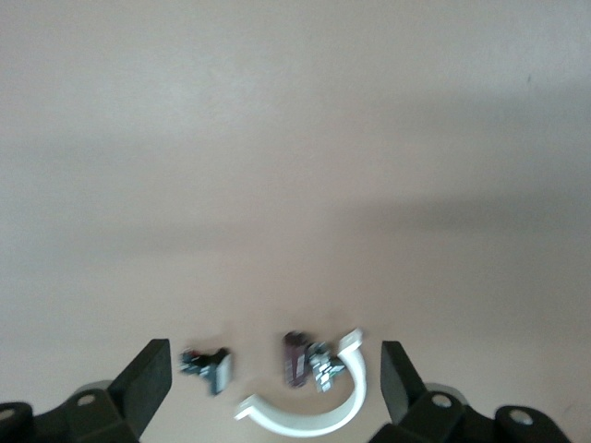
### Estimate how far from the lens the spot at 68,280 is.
0.448 meters

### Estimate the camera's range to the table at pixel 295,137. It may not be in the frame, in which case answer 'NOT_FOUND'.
0.358 meters

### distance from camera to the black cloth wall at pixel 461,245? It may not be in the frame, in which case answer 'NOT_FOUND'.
NOT_FOUND

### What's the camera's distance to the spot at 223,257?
0.412 meters

